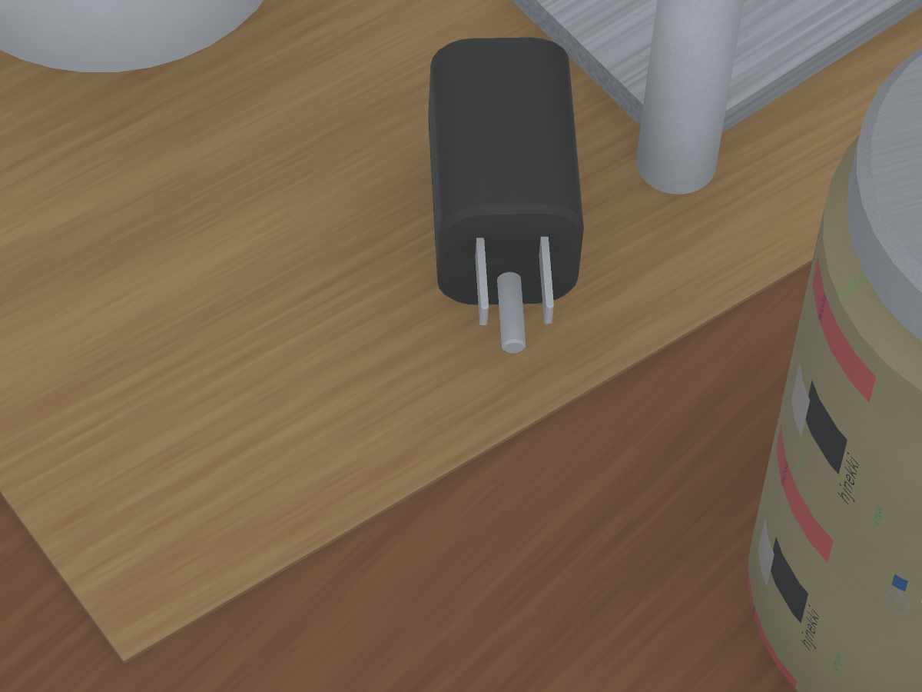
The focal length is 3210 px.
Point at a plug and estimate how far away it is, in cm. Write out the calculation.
Position in the image: (505, 177)
Opposite edges: (498, 37), (516, 352)
Size in the image = √((516 - 498)² + (352 - 37)²) = 316 px
Physical size ≈ 6.5 cm
Depth = focal length × physical size / size in the image = 3210 × 6.5 / 316 = 66.0 cm
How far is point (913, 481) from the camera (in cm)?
52.6
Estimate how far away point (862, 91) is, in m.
0.690
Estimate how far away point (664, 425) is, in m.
0.642
